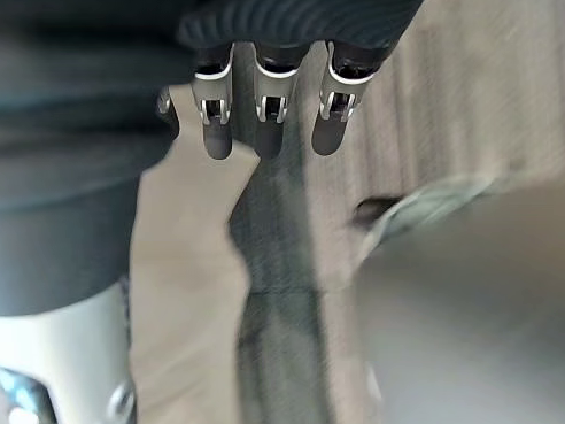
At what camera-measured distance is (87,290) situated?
0.206ft

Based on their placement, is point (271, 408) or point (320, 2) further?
point (271, 408)

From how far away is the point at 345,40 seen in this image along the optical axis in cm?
8.4

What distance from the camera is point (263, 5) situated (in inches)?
2.50

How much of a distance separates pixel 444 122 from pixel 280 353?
46.7 centimetres

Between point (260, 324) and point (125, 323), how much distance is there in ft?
1.910

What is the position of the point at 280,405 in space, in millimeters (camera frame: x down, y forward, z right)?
(359, 633, -4)

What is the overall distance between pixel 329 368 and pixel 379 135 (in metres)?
0.403

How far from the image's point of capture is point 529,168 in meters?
0.539

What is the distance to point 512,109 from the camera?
0.542 metres

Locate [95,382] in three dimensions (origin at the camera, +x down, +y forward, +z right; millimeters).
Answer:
(37, 71, -41)

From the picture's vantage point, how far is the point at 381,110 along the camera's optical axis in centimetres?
57.4

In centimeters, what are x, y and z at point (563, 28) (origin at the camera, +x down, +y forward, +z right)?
(-25.3, 52.8, 38.5)

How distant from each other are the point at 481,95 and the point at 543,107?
3.19 inches

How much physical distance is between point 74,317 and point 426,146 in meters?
0.575

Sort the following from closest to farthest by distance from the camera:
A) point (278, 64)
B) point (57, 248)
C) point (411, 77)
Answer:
point (57, 248), point (278, 64), point (411, 77)

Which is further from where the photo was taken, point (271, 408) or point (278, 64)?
point (271, 408)

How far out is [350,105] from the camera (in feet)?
0.455

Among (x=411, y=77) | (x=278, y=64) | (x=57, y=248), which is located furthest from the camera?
(x=411, y=77)

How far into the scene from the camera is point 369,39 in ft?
0.277

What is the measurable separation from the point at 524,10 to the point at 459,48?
9.2 cm

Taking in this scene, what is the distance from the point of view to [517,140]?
1.776ft

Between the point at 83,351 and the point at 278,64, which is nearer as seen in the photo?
the point at 83,351
